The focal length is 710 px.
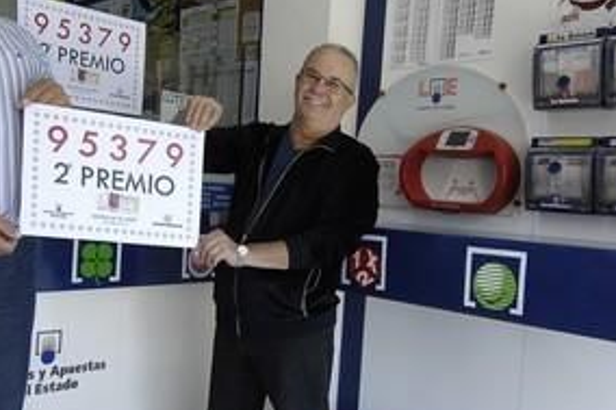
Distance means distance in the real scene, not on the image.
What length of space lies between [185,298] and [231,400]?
471 mm

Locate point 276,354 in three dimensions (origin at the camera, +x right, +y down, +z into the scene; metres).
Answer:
(-0.08, 0.37, 1.77)

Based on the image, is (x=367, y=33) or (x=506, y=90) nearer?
(x=506, y=90)

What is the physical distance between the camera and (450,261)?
74.0 inches

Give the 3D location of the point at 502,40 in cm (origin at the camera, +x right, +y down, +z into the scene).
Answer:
(54, -46, 199)

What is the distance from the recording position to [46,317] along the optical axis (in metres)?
1.98

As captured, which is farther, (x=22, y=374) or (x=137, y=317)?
(x=137, y=317)

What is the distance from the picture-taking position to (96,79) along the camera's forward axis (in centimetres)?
196

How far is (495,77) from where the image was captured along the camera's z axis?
78.9 inches

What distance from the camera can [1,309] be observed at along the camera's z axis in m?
1.58

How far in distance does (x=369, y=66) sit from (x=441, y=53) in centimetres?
27

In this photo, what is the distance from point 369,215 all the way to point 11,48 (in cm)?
92

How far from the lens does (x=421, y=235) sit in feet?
6.40

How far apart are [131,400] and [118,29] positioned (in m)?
1.11

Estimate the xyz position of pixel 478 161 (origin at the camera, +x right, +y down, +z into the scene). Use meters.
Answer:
(0.48, -0.12, 2.00)

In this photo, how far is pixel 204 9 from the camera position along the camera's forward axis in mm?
3075

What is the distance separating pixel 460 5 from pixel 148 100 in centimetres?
139

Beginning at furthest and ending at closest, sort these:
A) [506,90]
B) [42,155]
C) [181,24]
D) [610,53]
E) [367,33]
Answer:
1. [181,24]
2. [367,33]
3. [506,90]
4. [610,53]
5. [42,155]

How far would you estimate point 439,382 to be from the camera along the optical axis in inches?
84.8

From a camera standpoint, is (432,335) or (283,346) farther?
(432,335)

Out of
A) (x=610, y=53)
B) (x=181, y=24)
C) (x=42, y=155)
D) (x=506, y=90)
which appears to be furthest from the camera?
(x=181, y=24)

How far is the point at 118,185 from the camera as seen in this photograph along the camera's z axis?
150 centimetres

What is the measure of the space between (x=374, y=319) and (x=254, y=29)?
1261 mm
